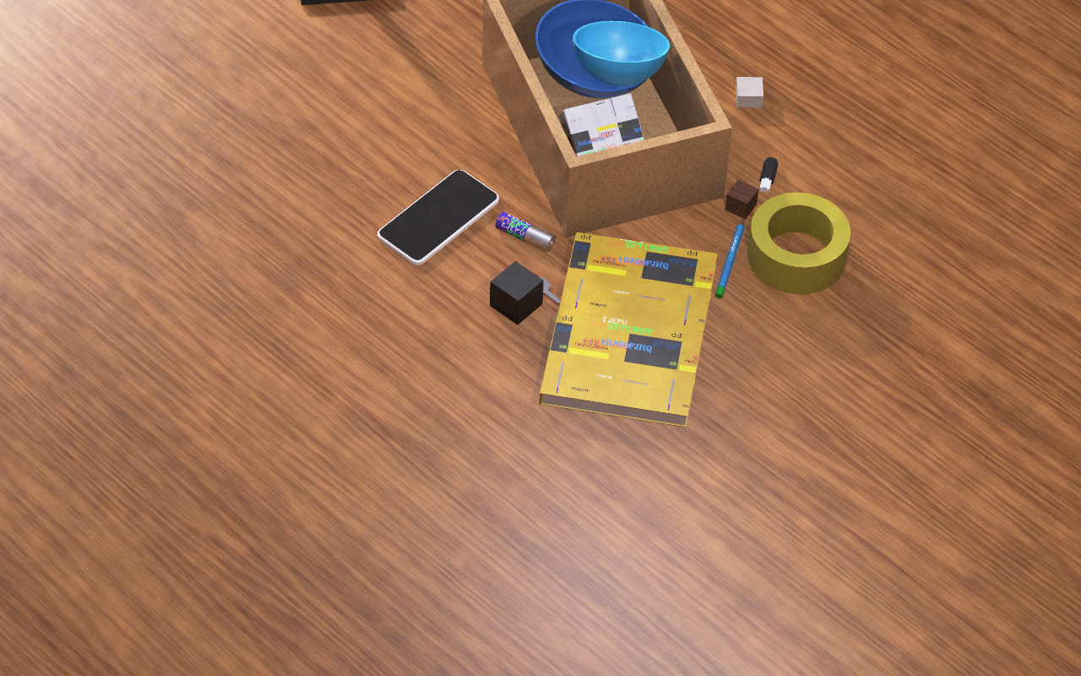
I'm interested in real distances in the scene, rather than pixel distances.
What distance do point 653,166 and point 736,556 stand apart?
1.639 ft

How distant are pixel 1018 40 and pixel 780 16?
0.297m

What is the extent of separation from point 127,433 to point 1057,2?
1.316 metres

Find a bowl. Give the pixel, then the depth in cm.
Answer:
[620,51], 341.3 cm

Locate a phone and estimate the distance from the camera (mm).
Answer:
[437,217], 3348 mm

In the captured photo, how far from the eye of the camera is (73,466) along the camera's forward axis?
3.115 m

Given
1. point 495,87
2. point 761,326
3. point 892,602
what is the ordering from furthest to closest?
point 495,87 → point 761,326 → point 892,602

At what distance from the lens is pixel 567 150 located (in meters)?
3.268

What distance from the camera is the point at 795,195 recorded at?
333.0cm

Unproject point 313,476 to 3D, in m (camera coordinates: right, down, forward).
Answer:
(-0.247, 0.151, 3.116)

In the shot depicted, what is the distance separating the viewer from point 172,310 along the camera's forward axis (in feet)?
10.691

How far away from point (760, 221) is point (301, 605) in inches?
28.25

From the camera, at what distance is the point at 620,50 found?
341.3cm

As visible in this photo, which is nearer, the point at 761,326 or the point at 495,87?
the point at 761,326

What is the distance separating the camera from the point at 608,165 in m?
3.271

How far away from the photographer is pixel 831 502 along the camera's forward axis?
3111 mm

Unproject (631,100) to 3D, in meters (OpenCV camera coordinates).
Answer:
(0.108, -0.282, 3.394)

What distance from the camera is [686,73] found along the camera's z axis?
11.039 feet
